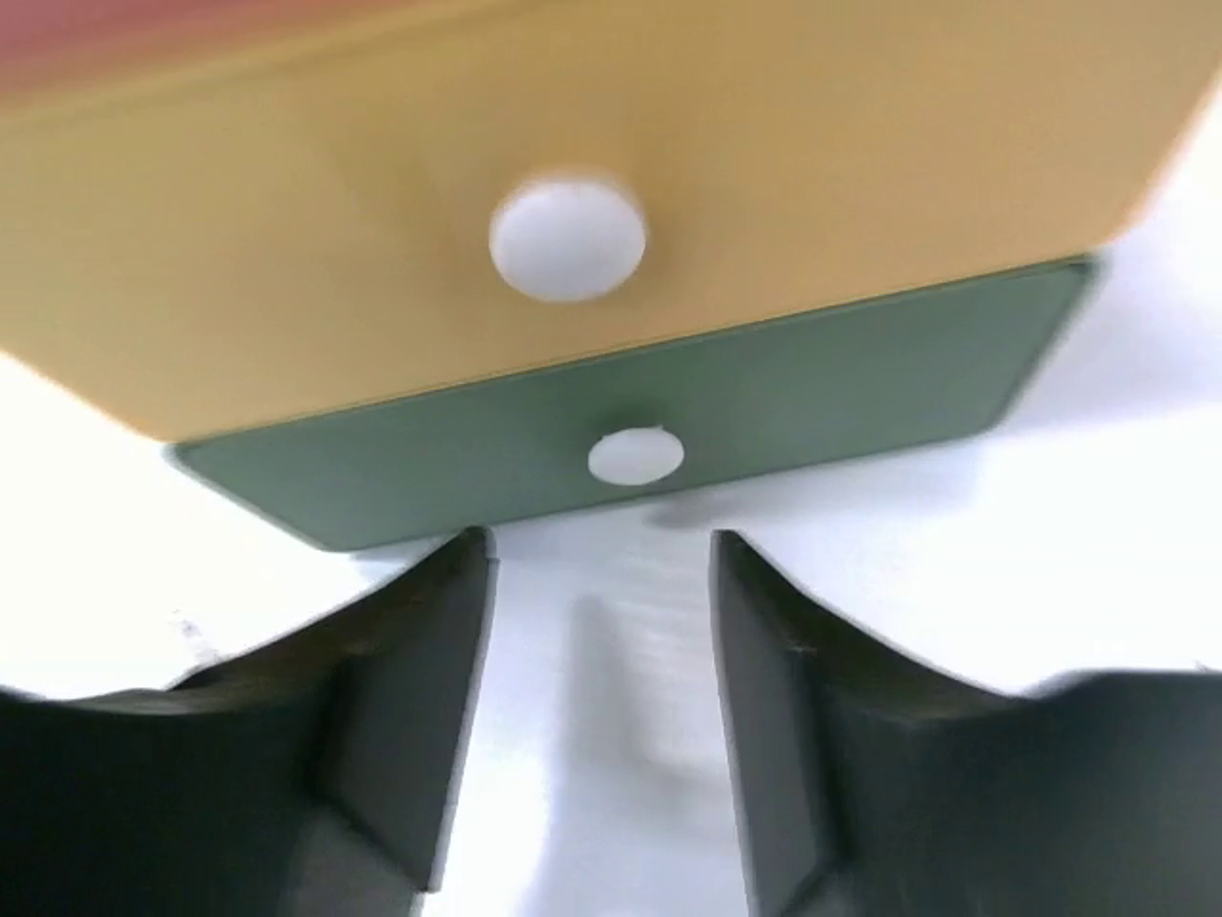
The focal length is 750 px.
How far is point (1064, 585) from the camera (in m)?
0.181
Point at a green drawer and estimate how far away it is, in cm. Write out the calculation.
Position in the image: (913, 367)
Edges: (245, 503), (1048, 341)
Size in pixels = √((1048 − 245)² + (503 − 341)²) = 819 px
Actual size ≈ 17.5 cm
Depth = focal length × actual size / size in pixels = 750 × 17.5 / 819 = 16.0 cm
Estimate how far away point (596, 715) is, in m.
0.182
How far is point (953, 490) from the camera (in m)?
0.195
